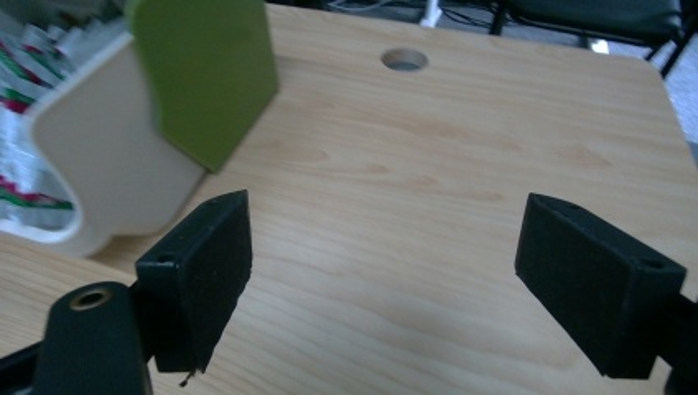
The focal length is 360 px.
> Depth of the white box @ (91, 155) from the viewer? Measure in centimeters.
Close to 16.8 cm.
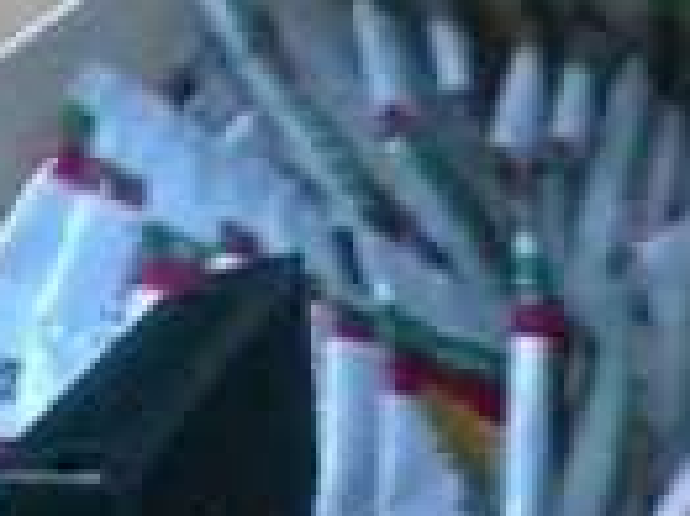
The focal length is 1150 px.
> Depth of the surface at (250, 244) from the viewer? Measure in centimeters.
Close to 20.1 cm.
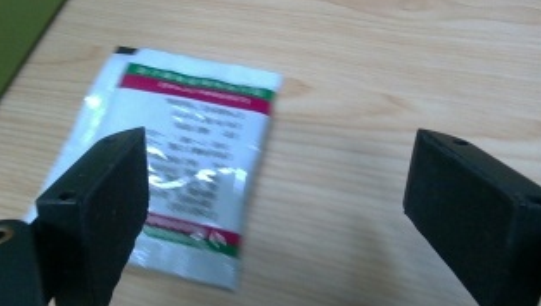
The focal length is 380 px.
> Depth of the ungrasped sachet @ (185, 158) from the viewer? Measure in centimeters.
Close to 12.4 cm.
